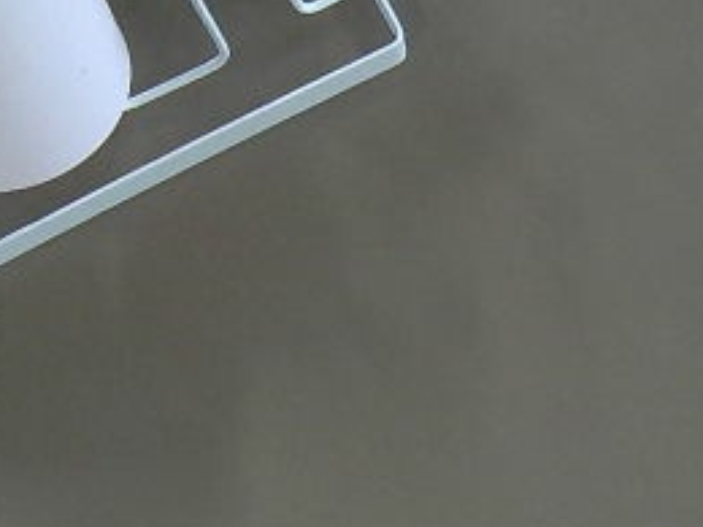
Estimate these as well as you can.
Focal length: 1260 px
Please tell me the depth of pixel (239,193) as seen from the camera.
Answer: 17.8 in or so.
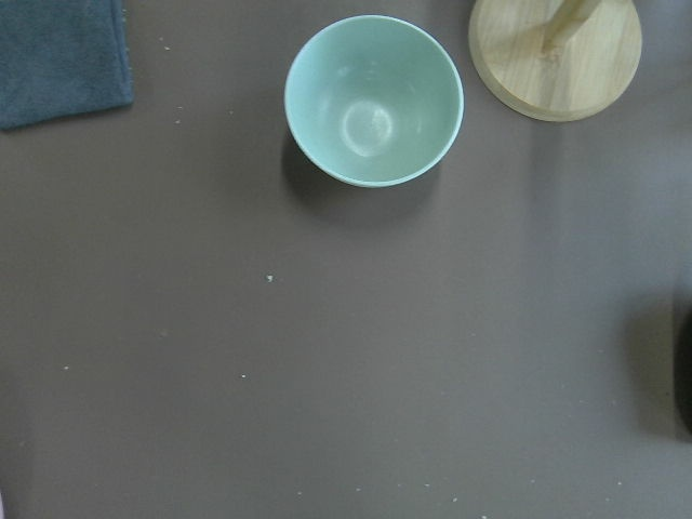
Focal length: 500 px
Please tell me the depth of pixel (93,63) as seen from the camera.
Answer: 17.1 in or so.
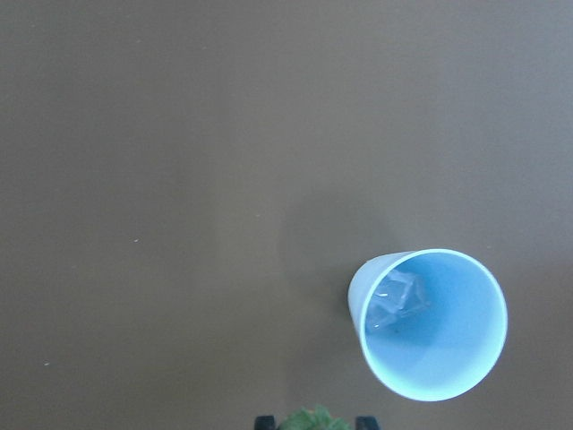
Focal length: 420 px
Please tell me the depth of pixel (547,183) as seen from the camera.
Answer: 11.8 in or so.
